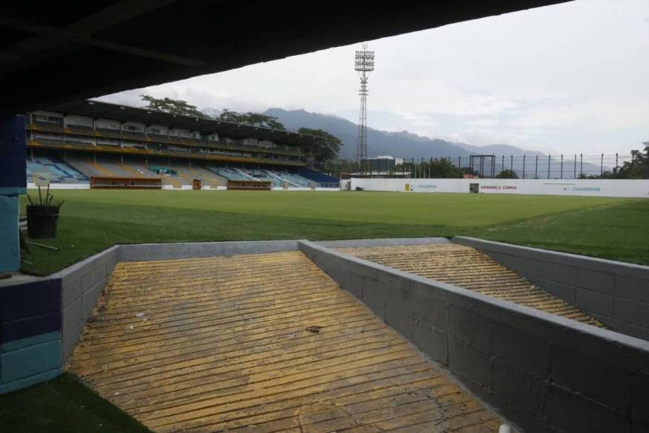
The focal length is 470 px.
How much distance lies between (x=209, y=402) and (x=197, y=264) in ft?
14.3

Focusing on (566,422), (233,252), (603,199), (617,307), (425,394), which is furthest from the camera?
(603,199)

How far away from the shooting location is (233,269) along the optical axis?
9422 mm

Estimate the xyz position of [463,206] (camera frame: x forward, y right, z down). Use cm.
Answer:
(3069, 907, -66)

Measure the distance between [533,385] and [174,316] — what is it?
5206mm

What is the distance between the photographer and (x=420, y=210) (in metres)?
26.2

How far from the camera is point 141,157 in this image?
255 ft

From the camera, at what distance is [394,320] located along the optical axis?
7617 millimetres

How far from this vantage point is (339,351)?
22.5ft

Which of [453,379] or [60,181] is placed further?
[60,181]

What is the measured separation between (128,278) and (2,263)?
230 centimetres

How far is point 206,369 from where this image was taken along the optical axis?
20.4ft

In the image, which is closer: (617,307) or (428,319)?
(428,319)

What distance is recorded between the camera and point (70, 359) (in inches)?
237

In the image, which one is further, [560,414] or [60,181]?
[60,181]

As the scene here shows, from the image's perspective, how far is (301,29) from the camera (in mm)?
3738

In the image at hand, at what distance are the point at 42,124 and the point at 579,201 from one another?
65980 mm

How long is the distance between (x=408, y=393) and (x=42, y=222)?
747cm

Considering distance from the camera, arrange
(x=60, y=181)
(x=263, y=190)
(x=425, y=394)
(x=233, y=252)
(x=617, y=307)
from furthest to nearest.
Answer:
(x=263, y=190) → (x=60, y=181) → (x=233, y=252) → (x=617, y=307) → (x=425, y=394)

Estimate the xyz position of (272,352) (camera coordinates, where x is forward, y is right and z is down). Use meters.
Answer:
(6.75, -0.74, 1.95)

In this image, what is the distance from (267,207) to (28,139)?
51.8 metres

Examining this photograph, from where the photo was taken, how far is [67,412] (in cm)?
491

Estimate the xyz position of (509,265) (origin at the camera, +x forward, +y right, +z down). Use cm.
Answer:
(1129, 445, 117)
